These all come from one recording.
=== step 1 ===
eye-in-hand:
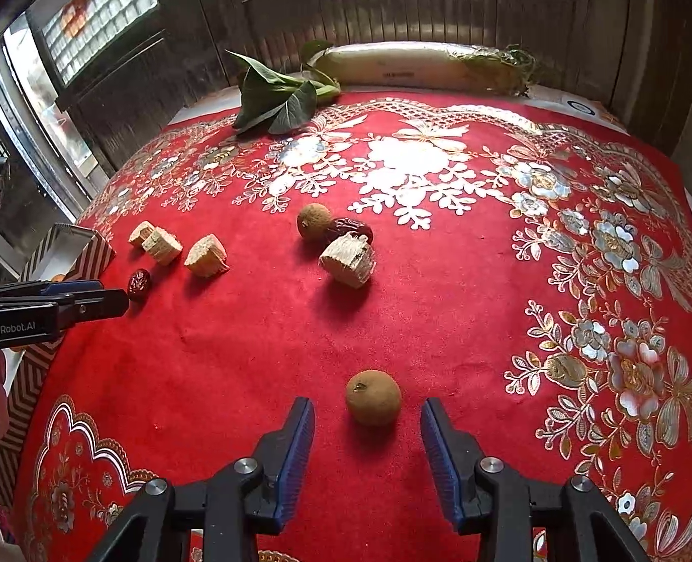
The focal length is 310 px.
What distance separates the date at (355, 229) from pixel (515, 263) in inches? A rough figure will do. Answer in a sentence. A string stretched from the date at (355, 229) to pixel (515, 263) would measure 4 inches.
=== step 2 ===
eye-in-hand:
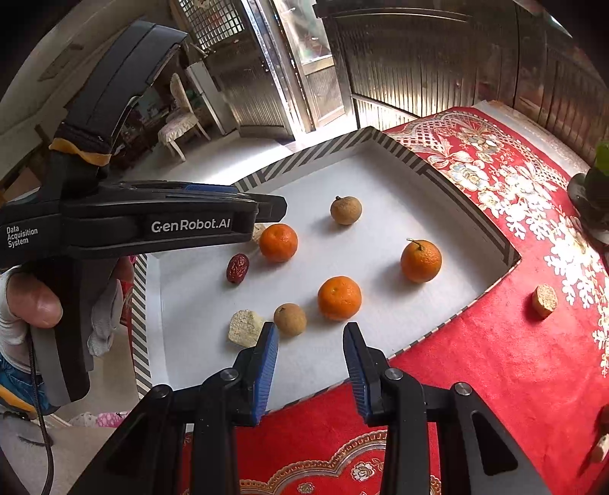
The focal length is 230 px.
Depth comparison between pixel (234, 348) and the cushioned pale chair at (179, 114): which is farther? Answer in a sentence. From the camera's viewpoint, the farther of pixel (234, 348) and the cushioned pale chair at (179, 114) is the cushioned pale chair at (179, 114).
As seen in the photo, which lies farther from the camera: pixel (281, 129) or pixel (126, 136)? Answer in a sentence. When pixel (281, 129) and pixel (126, 136) are compared by camera distance, the farther is pixel (126, 136).
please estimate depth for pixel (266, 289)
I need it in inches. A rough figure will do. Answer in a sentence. The distance between the lens and pixel (266, 289) is 8 inches.
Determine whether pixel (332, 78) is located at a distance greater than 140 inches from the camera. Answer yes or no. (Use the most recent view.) No
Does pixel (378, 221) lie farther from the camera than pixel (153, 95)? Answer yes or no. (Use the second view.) No
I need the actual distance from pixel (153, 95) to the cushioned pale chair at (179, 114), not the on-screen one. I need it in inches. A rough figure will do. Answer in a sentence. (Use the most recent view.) Taking depth into account, pixel (153, 95) and the cushioned pale chair at (179, 114) are 75 inches apart.
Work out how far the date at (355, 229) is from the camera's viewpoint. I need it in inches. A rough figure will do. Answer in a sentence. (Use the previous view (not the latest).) The distance from the camera to the date at (355, 229) is 7 inches.
